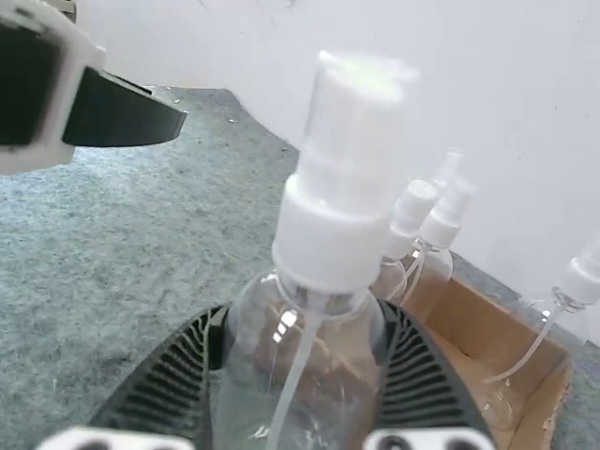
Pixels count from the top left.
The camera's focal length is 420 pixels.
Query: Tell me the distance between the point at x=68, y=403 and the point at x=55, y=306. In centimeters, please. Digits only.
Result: 6.9
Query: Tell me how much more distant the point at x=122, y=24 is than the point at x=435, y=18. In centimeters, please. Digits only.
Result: 44.5
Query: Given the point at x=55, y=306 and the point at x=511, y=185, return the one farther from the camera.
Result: point at x=511, y=185
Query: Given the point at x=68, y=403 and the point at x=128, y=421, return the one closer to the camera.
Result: point at x=128, y=421
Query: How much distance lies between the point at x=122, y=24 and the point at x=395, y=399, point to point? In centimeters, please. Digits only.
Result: 99.9
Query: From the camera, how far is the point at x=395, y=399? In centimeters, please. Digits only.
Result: 8.8
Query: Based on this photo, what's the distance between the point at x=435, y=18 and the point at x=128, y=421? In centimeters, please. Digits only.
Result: 48.1
